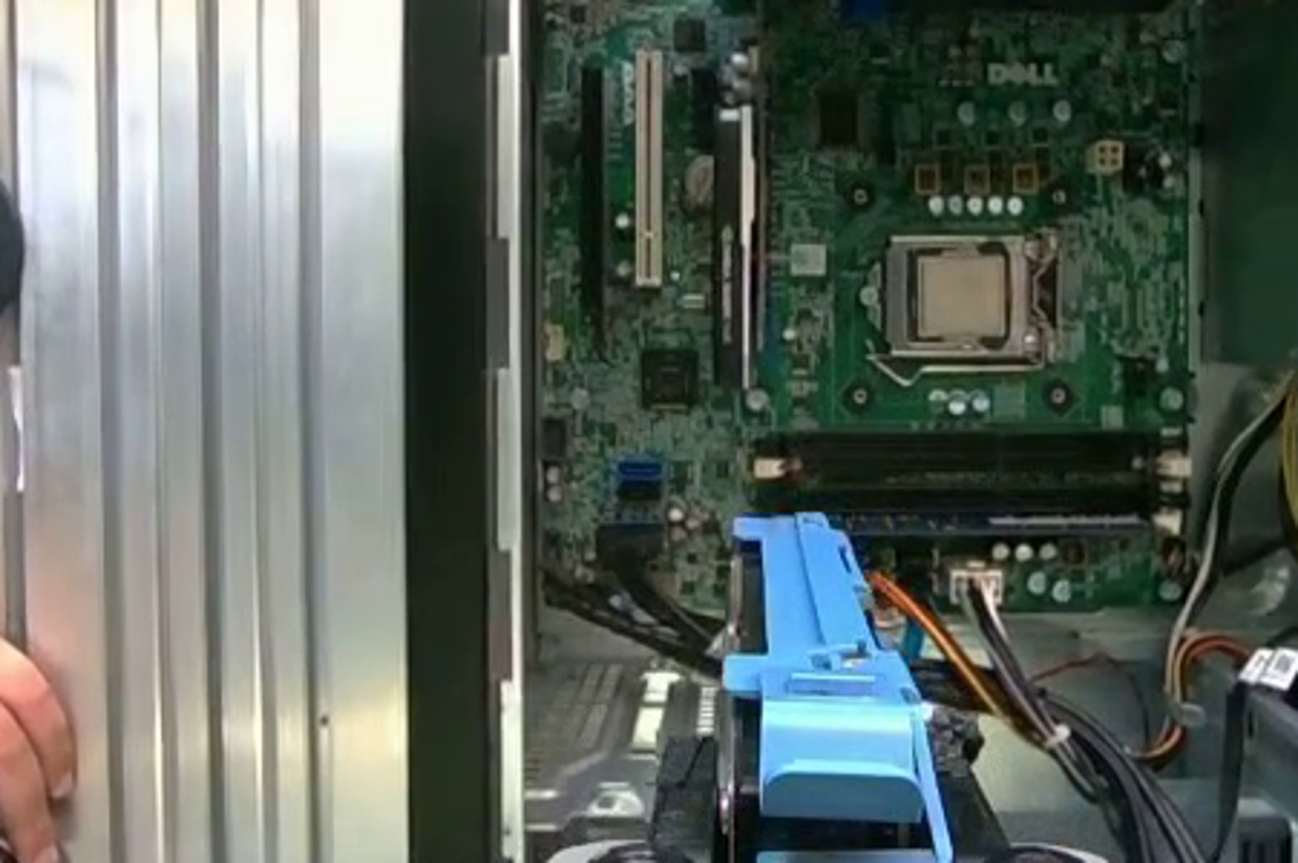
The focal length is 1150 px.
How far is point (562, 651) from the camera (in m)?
0.43
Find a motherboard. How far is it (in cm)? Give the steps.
Location: (867, 257)
Edge pixels: (860, 543), (865, 14)
Span in the image = sqrt((865 - 860)**2 + (543 - 14)**2) = 529 px
Actual span ~ 19.6 cm
Distance = focal length * actual span / span in the image = 1150 * 19.6 / 529 = 42.6 cm
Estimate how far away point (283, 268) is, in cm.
44.3
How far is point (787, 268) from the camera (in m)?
0.43
